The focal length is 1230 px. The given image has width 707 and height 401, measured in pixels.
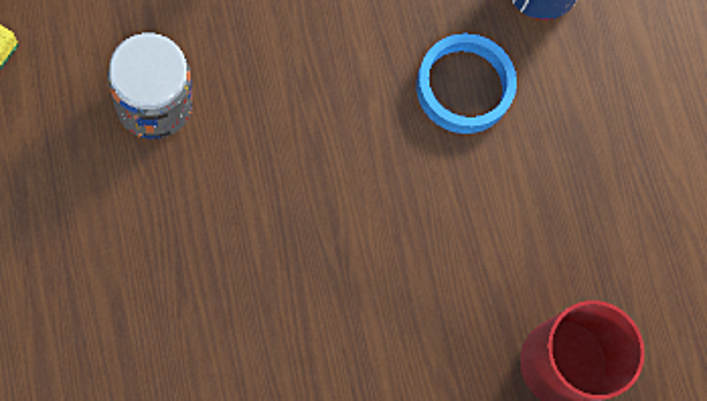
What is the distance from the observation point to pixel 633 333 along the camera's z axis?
3.452 ft

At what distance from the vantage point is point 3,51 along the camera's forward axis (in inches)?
44.58

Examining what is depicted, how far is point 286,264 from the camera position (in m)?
1.14

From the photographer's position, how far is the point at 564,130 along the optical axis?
119.3 centimetres
